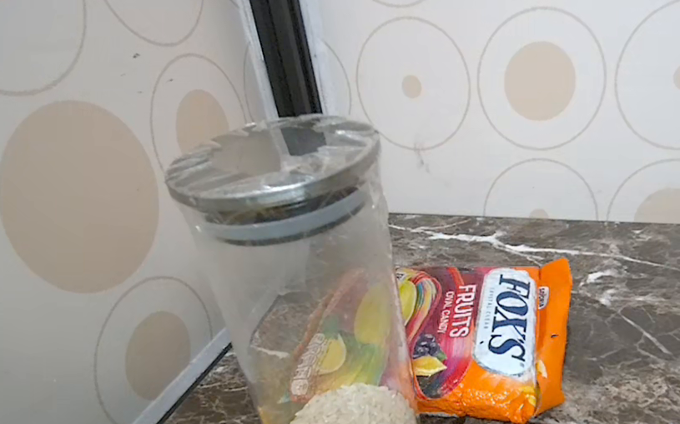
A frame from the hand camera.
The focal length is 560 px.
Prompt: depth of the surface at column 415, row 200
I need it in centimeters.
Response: Approx. 54.1 cm

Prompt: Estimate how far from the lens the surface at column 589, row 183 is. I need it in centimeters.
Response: Approx. 46.1 cm

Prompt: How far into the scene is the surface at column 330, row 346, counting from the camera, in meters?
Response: Approx. 0.197 m

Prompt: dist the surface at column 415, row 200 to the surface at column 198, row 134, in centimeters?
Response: Approx. 19.8 cm

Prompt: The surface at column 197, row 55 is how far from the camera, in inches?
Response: Approx. 18.2 in

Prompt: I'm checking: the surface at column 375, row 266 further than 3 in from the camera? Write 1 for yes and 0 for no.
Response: 1

